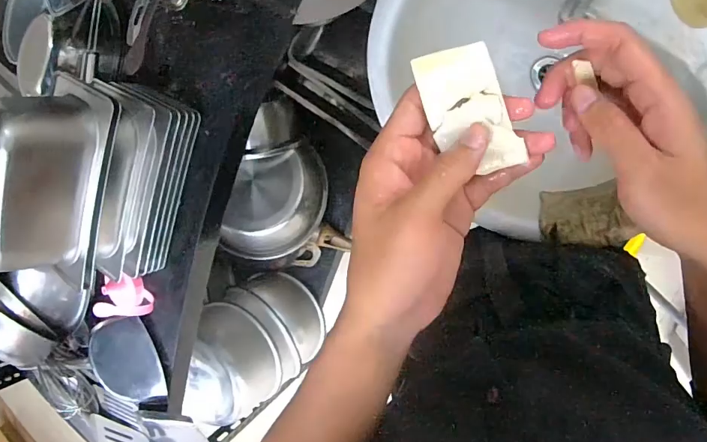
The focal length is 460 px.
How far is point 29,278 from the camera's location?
1.627 ft

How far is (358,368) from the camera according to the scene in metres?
0.26

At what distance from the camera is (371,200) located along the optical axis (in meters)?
0.23

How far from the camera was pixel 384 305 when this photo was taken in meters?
0.23

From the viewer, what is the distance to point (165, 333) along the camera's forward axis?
50.4 cm

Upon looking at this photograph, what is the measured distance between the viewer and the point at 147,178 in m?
0.42

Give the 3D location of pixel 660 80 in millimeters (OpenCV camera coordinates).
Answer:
(142, -65, 174)

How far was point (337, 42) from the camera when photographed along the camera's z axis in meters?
0.89

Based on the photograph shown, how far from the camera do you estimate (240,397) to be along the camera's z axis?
780 millimetres

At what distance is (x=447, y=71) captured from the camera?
22.1 cm
